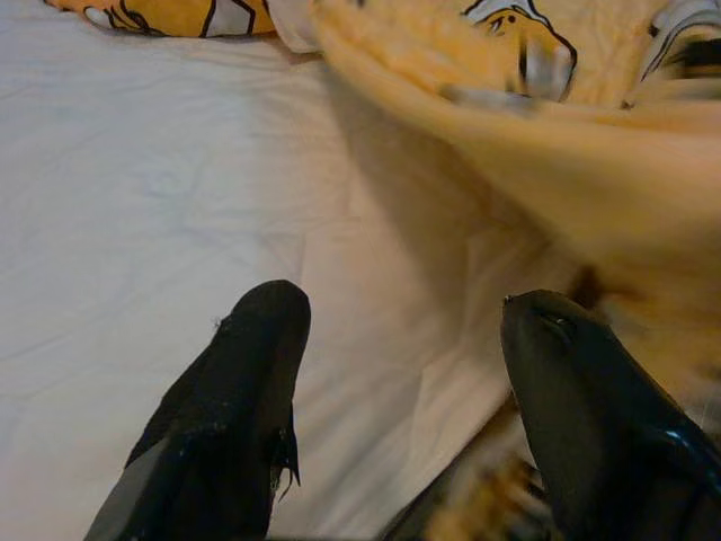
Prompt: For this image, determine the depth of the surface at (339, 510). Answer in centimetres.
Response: 25.3 centimetres

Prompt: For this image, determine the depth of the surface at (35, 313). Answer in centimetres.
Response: 26.4 centimetres

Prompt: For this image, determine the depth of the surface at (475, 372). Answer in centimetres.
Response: 29.8 centimetres

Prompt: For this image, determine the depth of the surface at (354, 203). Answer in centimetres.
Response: 33.3 centimetres

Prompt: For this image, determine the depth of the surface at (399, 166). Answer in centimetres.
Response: 35.4 centimetres

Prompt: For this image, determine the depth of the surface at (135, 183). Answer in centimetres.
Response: 33.3 centimetres

